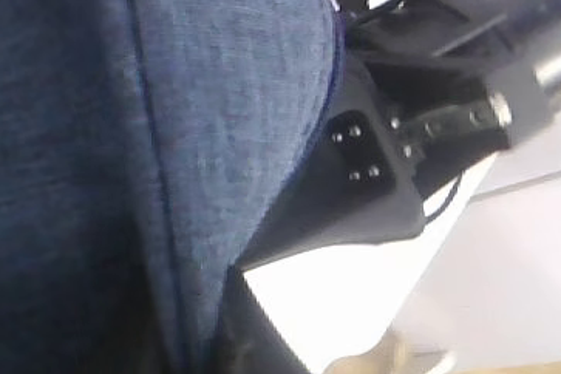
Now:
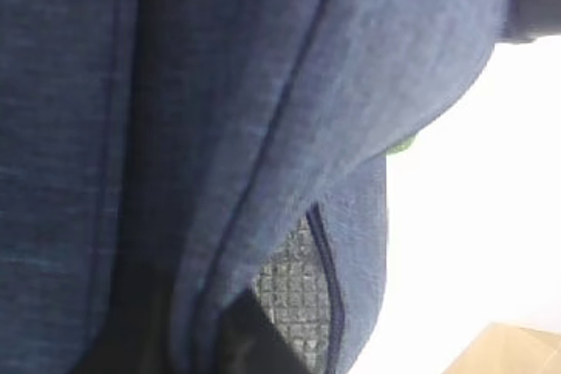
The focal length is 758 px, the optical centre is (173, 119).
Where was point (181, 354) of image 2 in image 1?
on the gripper
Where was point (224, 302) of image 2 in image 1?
on the gripper
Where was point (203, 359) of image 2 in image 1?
on the gripper
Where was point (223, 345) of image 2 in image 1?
on the gripper
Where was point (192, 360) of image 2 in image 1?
on the gripper
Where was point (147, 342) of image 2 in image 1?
on the gripper
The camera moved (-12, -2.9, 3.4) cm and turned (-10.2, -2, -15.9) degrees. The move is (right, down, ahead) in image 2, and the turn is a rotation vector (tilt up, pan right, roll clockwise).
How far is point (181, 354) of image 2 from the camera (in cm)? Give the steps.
In image 1: it moves with the camera, so can't triangulate
Estimated depth ~ 9.4 cm
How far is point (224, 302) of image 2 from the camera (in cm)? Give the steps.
In image 1: it moves with the camera, so can't triangulate
Estimated depth ~ 10.1 cm
